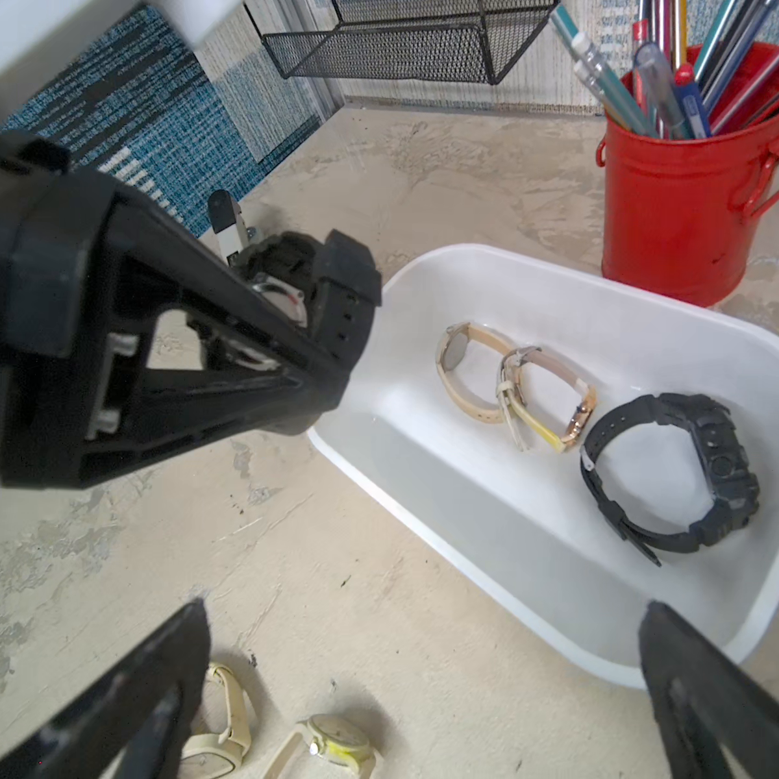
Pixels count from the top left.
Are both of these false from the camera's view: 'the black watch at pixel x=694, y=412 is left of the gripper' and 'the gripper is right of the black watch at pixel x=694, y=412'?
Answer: yes
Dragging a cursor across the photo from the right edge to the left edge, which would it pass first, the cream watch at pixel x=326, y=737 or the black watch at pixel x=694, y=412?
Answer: the black watch
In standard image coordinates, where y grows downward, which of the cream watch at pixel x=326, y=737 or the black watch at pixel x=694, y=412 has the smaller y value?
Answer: the black watch
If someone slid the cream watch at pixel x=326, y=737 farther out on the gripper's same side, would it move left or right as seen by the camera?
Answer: left
